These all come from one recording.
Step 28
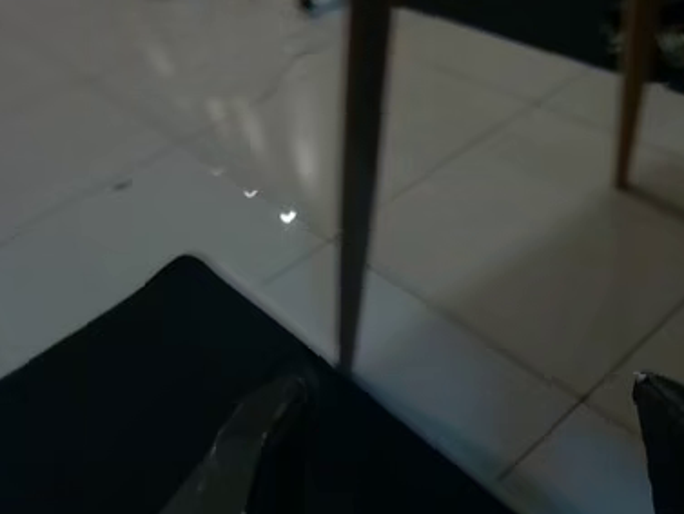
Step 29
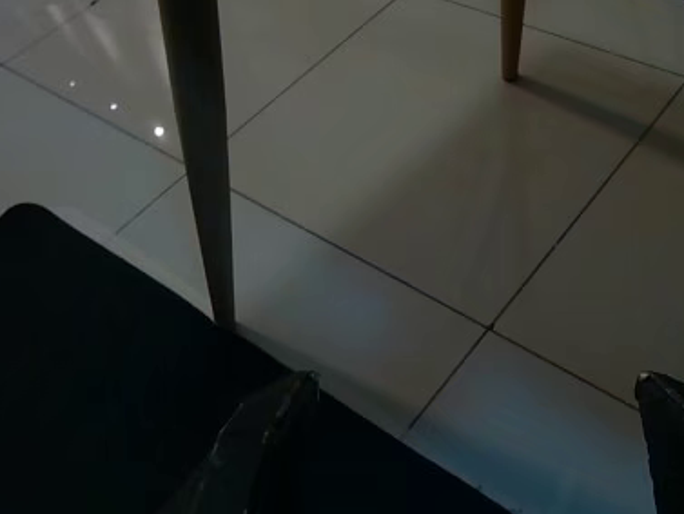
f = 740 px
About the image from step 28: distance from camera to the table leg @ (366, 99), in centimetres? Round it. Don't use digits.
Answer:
Seventy-two centimetres.
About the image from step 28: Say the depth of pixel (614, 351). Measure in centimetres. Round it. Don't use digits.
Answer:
One hundred one centimetres.
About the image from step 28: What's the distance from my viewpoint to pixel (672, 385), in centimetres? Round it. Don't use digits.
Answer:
Ten centimetres.
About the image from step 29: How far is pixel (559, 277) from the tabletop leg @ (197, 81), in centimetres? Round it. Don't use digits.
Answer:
Fifty-five centimetres.
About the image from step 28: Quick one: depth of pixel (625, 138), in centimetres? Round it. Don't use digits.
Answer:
One hundred sixteen centimetres.
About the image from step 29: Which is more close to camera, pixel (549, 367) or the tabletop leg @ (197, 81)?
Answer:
The tabletop leg @ (197, 81).
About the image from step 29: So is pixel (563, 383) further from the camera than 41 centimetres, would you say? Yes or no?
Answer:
Yes.
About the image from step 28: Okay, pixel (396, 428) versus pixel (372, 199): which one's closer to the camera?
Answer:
Pixel (372, 199).
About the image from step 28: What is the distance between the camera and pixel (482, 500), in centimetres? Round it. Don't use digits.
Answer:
Eighty-nine centimetres.
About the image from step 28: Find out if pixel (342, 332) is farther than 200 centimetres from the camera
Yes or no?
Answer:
No.
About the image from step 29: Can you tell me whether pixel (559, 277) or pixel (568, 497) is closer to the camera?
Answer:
Pixel (568, 497).
